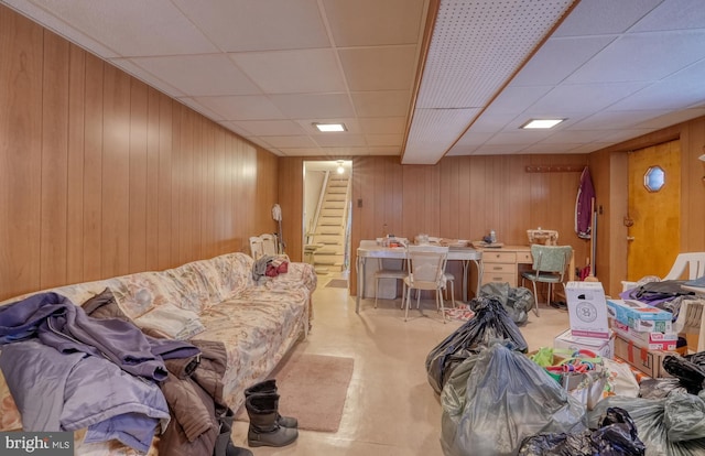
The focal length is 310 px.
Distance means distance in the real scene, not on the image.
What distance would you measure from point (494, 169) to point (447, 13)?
394 centimetres

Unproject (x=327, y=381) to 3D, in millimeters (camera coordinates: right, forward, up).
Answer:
(-188, 2383, -1165)

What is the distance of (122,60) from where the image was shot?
206 centimetres

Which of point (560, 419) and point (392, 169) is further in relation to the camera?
point (392, 169)

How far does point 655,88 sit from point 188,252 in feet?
13.5

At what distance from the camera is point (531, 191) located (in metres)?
4.85

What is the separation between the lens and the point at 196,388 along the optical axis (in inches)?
57.7

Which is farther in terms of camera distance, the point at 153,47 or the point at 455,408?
the point at 153,47

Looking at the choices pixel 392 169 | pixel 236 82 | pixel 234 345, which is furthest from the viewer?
pixel 392 169

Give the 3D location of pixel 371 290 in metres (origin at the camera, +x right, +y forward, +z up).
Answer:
(0.30, 4.90, -0.97)

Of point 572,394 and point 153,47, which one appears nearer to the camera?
point 572,394

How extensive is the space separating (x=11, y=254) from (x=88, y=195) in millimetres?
529

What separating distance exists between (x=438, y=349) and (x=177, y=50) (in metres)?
2.61

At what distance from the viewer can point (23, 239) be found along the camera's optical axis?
1.65 m

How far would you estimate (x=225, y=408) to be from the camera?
1.56 m

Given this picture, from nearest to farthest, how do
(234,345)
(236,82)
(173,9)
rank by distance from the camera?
(173,9) < (234,345) < (236,82)

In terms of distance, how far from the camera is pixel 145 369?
128 cm

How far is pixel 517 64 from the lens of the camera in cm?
186

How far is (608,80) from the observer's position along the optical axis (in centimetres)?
229

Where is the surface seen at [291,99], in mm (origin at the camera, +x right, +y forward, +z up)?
(-532, 2736, 1117)

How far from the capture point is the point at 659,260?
3.68 metres

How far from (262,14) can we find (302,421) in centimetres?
229

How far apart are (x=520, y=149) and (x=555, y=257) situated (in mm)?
1587
